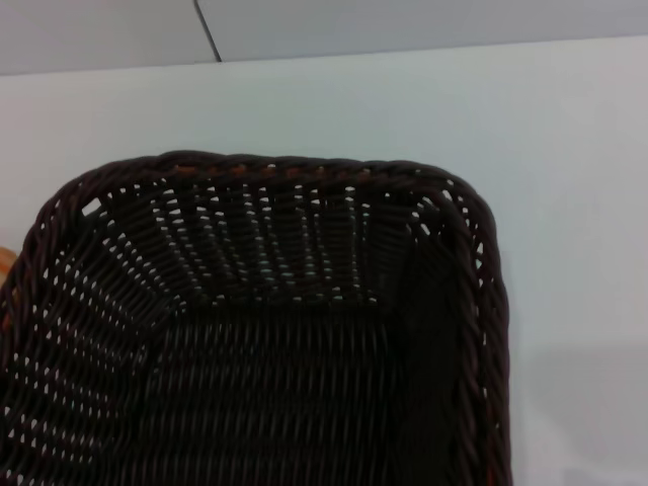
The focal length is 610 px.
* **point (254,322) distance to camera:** 16 inches.
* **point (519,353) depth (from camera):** 14 inches.
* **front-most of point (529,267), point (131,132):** Point (529,267).
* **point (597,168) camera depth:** 17 inches.
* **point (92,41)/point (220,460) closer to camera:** Point (220,460).
